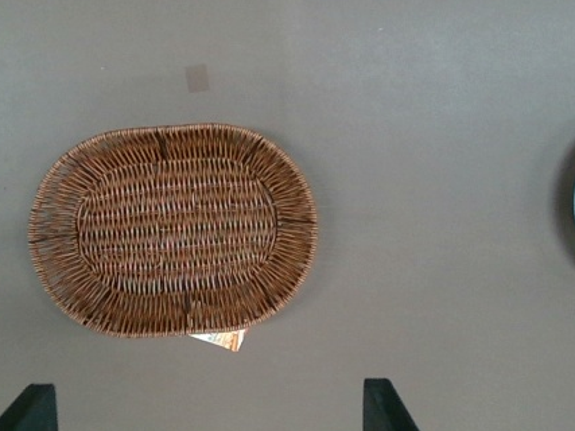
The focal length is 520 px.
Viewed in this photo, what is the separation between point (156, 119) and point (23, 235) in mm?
198

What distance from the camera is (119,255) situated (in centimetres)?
56.7

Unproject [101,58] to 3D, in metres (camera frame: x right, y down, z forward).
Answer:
(-0.199, -0.168, 0.538)

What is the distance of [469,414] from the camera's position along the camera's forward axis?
651 millimetres

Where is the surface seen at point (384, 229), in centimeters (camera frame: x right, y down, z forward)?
(10.9, 1.6, 60.4)

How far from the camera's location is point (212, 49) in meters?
0.550

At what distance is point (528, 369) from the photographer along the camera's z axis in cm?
64.8

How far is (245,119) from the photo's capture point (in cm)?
56.8

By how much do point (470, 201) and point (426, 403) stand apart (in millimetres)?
249

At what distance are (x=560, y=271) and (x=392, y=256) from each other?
0.653 feet

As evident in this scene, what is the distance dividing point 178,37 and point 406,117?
263 millimetres

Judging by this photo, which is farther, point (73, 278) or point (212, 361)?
point (212, 361)

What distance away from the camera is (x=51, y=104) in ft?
1.772

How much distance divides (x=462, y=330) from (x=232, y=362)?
27.1 centimetres

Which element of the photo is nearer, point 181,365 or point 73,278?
point 73,278

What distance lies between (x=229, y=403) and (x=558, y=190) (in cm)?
45.1

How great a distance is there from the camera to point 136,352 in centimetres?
59.3

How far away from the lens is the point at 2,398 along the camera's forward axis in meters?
0.600

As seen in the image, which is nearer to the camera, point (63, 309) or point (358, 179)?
point (63, 309)

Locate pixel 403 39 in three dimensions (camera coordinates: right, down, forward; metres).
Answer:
(0.124, -0.190, 0.569)

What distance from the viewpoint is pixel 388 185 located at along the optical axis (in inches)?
23.47
